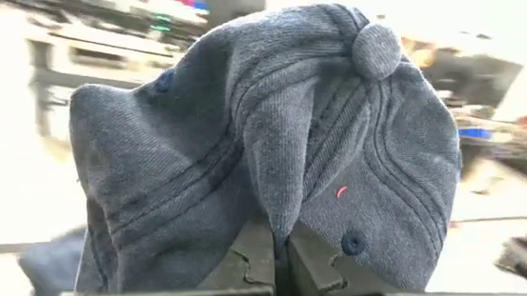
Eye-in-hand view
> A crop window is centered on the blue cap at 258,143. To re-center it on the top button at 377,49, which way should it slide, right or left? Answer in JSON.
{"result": "right"}
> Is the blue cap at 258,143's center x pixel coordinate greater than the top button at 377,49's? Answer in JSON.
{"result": "no"}
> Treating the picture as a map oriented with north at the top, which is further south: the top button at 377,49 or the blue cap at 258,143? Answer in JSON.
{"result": "the blue cap"}
